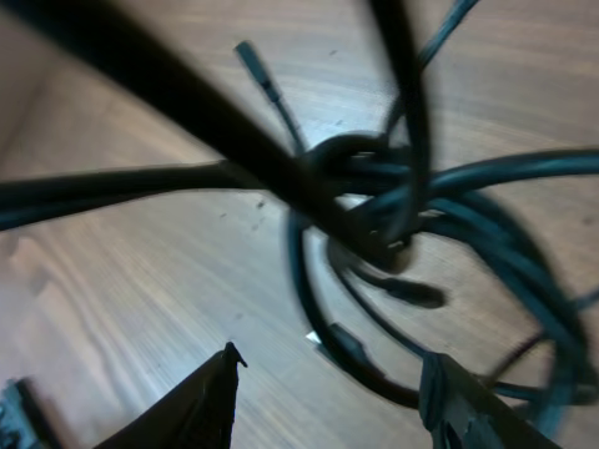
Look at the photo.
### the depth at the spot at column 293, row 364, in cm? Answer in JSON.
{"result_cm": 35.1}

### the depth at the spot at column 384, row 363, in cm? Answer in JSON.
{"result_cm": 30.8}

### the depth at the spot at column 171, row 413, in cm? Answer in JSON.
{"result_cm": 6.6}

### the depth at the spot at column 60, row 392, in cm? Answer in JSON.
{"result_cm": 51.8}

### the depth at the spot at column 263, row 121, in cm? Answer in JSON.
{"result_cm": 45.0}

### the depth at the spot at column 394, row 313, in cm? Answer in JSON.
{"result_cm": 31.4}

